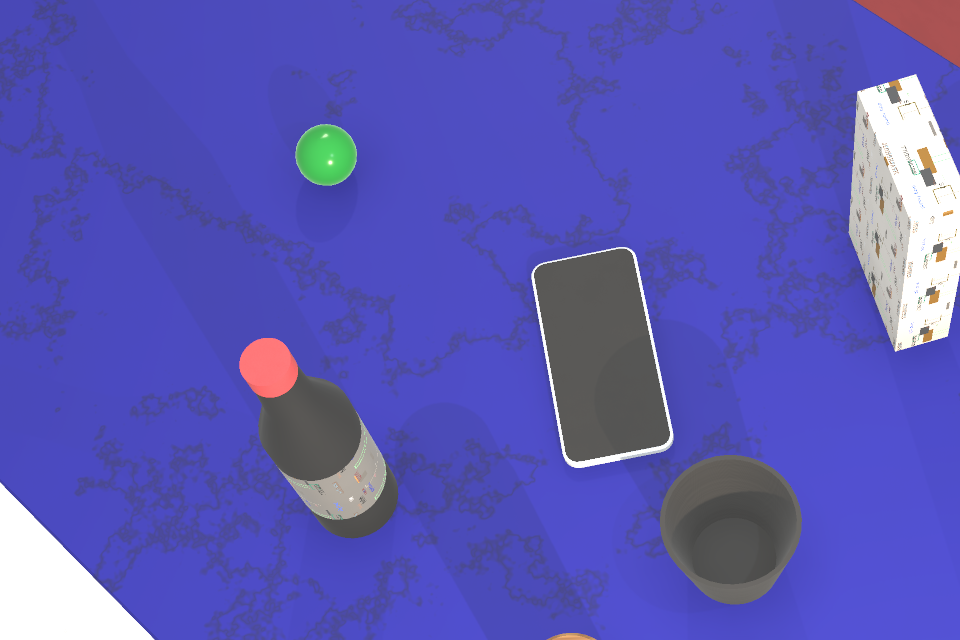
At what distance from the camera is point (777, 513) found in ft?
3.64

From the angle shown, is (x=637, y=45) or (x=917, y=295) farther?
(x=637, y=45)

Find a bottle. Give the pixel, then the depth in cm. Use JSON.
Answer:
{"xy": [319, 443], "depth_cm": 105.7}

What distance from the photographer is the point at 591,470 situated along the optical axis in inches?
46.65

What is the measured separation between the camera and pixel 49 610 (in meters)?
2.19

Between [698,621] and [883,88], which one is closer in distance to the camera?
[883,88]

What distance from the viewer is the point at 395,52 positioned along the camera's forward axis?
1354 mm

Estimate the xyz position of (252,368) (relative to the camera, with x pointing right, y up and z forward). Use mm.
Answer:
(-129, -27, 997)

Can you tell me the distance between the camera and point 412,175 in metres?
1.30

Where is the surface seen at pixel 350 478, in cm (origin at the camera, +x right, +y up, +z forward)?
(-8.1, -10.0, 110.6)

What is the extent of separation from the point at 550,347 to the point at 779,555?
0.710ft

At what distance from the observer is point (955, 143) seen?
4.084 ft

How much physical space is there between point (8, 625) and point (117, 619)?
0.465 ft

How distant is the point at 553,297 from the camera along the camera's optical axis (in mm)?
1235

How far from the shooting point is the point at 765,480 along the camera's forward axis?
43.07 inches

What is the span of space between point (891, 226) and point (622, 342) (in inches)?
8.52

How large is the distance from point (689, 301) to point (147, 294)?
39.8 centimetres

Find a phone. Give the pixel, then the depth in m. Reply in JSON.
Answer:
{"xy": [601, 358], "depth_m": 1.209}

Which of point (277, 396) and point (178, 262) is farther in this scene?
point (178, 262)
